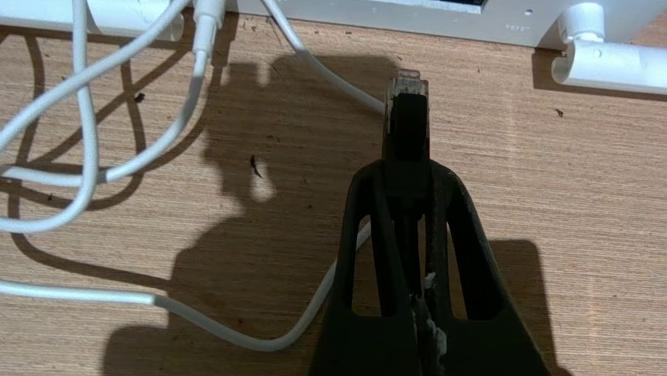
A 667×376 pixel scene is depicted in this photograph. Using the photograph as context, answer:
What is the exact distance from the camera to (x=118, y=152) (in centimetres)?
14.1

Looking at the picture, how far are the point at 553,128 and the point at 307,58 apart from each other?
8.5 centimetres

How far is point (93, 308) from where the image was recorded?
0.13m

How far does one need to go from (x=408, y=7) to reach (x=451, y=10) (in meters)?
0.01

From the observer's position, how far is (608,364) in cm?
13.4

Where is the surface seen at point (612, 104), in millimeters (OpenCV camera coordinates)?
(98, -29, 155)

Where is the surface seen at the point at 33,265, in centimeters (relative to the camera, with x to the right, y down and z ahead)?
(-8.2, 2.1, 13.1)

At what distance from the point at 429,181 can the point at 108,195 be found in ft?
0.30

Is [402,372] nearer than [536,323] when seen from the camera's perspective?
Yes

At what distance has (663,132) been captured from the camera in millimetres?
154

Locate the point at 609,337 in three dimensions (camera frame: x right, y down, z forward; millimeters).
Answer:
(85, 46, 135)

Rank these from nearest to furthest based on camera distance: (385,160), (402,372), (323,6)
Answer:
1. (402,372)
2. (385,160)
3. (323,6)

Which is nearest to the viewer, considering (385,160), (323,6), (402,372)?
(402,372)

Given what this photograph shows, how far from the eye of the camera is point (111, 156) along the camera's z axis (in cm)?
14.1

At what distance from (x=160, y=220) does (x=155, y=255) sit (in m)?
0.01

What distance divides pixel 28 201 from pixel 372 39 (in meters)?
0.12

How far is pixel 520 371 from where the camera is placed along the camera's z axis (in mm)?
70

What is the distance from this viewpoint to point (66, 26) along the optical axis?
0.419ft

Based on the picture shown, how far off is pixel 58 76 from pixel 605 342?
0.19 meters

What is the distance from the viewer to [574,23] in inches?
5.31

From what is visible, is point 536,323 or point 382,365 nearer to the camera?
point 382,365

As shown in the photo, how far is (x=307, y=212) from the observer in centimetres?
13.9

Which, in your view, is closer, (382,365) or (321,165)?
(382,365)
